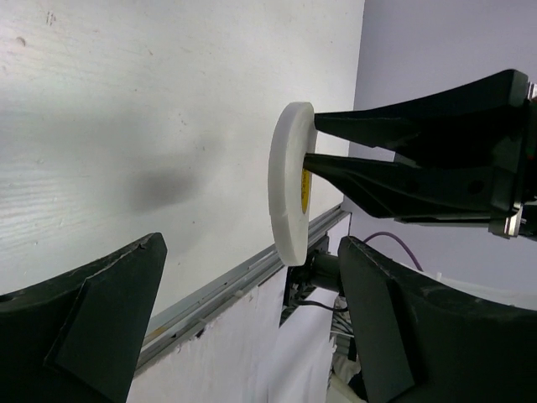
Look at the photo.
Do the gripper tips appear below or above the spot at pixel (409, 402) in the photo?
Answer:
above
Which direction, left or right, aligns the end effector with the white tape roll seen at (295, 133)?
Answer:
right
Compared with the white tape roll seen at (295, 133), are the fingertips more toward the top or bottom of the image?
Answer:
bottom
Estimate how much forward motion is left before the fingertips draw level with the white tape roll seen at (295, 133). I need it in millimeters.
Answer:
67 mm
